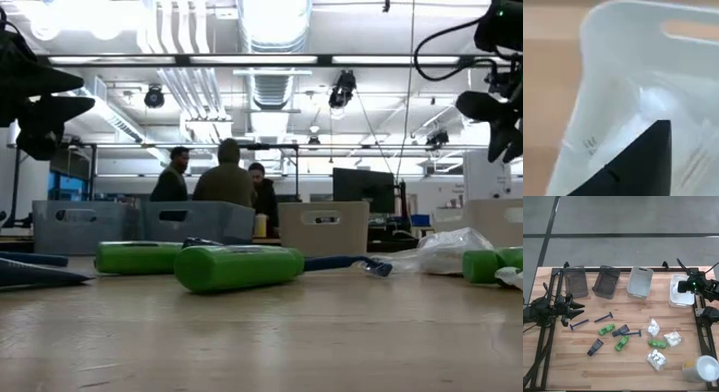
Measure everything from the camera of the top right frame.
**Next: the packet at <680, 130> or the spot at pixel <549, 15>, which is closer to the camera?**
The packet at <680, 130> is the nearer one.

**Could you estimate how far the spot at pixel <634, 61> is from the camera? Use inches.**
Estimated at 10.5 in.

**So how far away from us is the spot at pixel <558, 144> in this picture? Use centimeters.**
Somewhere near 28.3 cm.

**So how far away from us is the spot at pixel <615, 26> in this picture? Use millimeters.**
Around 230 mm.

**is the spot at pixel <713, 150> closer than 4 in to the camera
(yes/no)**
No.

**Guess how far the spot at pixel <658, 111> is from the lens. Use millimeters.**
The camera is 244 mm from the spot at pixel <658, 111>.

